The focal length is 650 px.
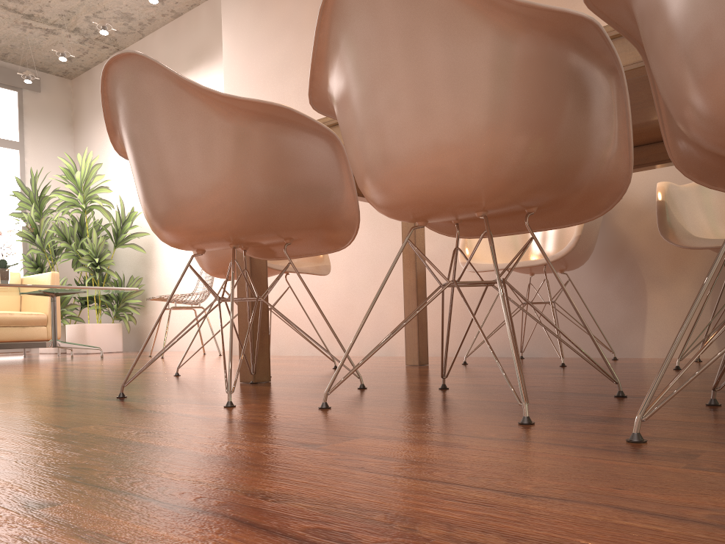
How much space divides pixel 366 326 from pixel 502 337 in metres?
0.96

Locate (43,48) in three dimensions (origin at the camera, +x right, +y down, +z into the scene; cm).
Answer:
(-355, -247, 749)

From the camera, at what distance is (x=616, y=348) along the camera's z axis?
308cm

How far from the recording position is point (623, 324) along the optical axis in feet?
10.1

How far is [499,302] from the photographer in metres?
3.50

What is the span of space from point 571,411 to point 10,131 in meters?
8.12

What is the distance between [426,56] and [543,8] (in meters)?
0.21

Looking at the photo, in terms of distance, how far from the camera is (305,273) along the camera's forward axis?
2674 millimetres

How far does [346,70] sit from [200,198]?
50cm

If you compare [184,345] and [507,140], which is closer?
[507,140]

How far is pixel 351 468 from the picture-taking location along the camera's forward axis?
31.0 inches

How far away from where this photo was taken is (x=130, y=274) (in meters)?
7.35

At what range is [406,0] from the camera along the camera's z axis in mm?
1233

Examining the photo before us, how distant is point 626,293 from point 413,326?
40.9 inches

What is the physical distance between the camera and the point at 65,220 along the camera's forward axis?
7.42 meters

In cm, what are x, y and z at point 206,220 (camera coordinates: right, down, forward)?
(-39, -13, 165)

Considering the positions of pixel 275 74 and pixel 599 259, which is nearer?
pixel 599 259

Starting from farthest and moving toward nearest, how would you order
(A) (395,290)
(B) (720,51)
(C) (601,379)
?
(A) (395,290) > (C) (601,379) > (B) (720,51)

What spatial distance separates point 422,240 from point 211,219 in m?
1.48

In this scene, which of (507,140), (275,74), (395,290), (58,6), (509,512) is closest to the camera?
(509,512)

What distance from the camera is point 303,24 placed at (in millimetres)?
4605

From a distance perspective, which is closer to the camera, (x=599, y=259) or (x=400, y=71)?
(x=400, y=71)

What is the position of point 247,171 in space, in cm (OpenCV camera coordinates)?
(-28, -25, 163)
